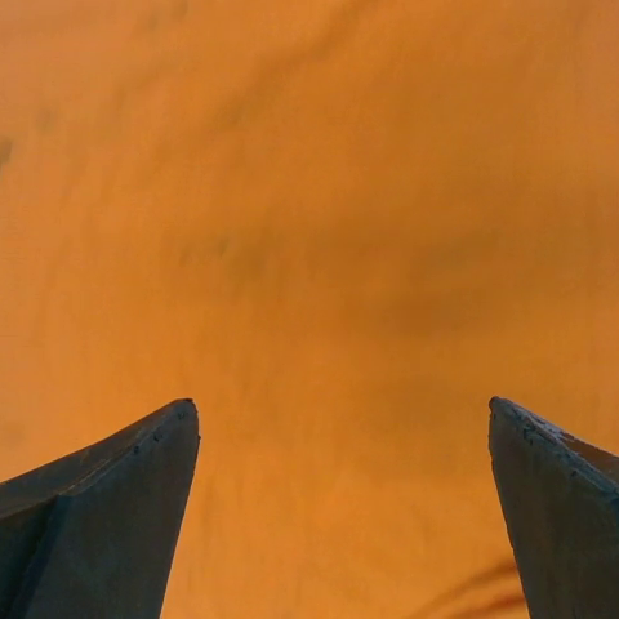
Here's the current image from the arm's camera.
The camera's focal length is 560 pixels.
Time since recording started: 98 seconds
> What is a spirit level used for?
A spirit level is used to check whether a surface is perfectly horizontal or vertical.
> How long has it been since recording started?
98 seconds
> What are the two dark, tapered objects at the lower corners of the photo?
They are most likely the fingers of the gripper that the camera is mounted on.
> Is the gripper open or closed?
The gripper is open, with a wide gap between its two fingers.
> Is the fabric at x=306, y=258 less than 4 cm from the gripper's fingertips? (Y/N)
N
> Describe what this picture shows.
Two dark gripper fingers are spread apart over an orange, cloth-like surface with a few faint creases and nothing else on it.
